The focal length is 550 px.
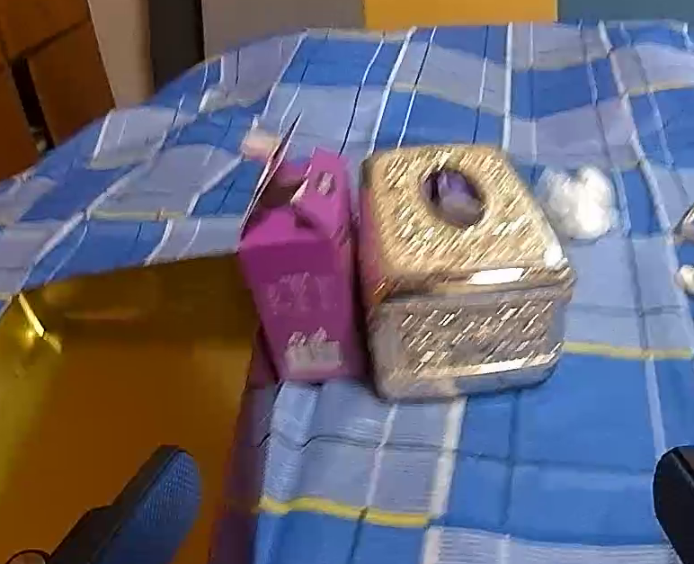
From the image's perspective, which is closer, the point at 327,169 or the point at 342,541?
the point at 342,541

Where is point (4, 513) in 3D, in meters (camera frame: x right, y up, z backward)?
(-0.263, -0.168, -0.329)

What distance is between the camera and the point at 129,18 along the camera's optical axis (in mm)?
1399

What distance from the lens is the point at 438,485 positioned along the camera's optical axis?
11.84 inches

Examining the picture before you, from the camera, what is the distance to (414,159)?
1.301ft

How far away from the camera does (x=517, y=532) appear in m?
0.267

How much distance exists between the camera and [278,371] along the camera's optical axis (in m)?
0.379

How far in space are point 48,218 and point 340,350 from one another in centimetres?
55.7

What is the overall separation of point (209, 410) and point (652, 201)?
46.2cm

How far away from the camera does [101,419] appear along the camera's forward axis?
390 millimetres

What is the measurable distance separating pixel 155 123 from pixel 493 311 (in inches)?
29.65

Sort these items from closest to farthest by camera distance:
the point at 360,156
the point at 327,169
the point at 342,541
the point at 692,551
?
the point at 692,551 → the point at 342,541 → the point at 327,169 → the point at 360,156

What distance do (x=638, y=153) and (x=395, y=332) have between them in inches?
18.28

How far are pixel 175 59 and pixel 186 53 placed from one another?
0.034 m

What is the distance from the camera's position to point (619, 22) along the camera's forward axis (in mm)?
869

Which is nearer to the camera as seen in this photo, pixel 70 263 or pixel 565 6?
pixel 70 263

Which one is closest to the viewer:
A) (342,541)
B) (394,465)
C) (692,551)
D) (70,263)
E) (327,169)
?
(692,551)

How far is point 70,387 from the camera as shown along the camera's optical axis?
1.396 feet

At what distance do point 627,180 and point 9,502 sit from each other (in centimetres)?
66.1

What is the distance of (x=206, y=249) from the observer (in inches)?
21.58

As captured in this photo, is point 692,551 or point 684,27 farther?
point 684,27

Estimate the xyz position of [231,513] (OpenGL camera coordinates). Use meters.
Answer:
(-0.062, -0.117, -0.262)

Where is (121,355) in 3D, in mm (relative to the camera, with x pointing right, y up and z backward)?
(-195, -62, -444)
